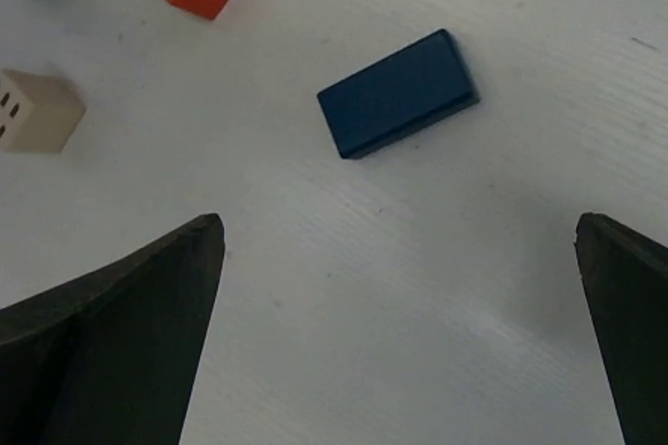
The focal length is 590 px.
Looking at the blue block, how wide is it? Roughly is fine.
Approx. 3 centimetres

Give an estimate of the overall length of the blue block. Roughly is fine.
Approx. 6 centimetres

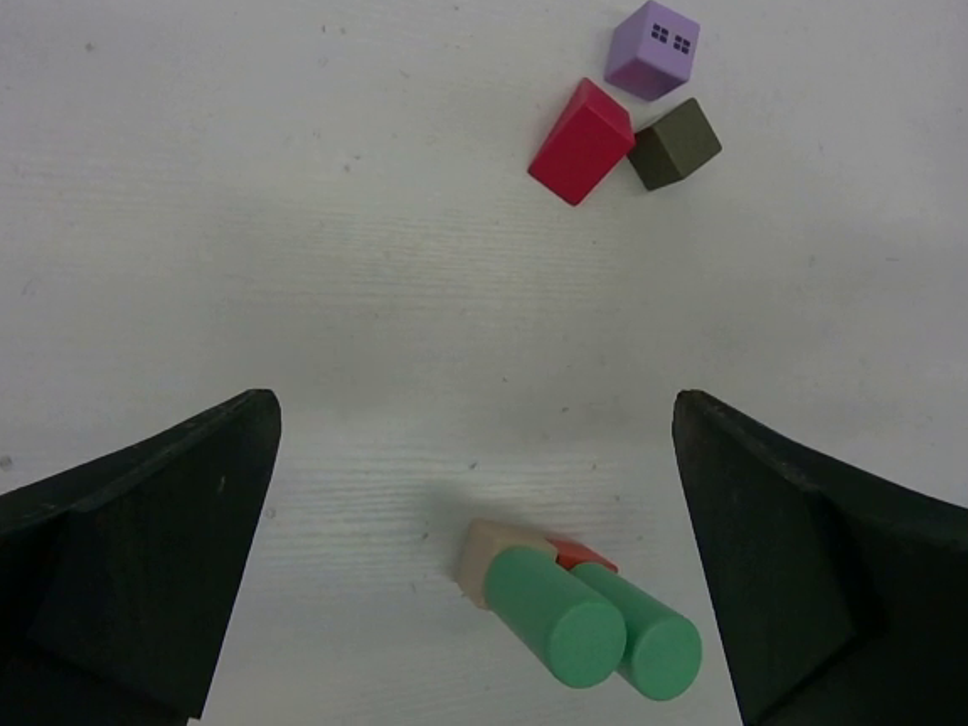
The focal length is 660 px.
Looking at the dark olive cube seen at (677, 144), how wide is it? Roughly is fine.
Approx. 4 centimetres

